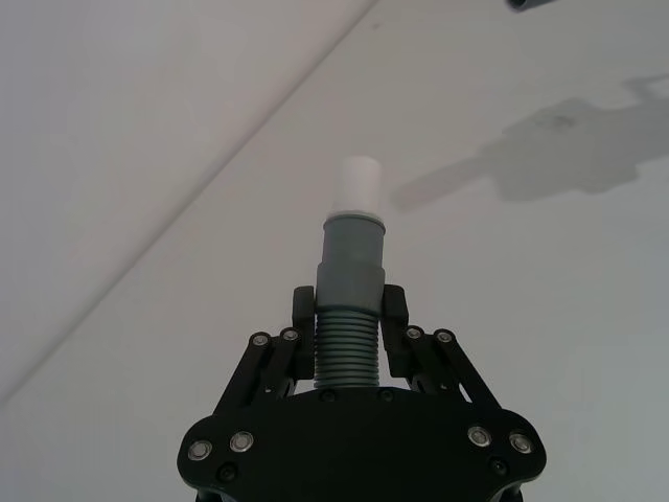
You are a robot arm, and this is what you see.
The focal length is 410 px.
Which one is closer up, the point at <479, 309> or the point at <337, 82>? the point at <479, 309>
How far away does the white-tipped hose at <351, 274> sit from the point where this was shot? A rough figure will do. 16 centimeters
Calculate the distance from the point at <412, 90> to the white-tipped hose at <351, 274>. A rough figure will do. 37 centimeters
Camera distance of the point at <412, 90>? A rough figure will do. 47 centimeters
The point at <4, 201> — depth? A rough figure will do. 31 centimeters
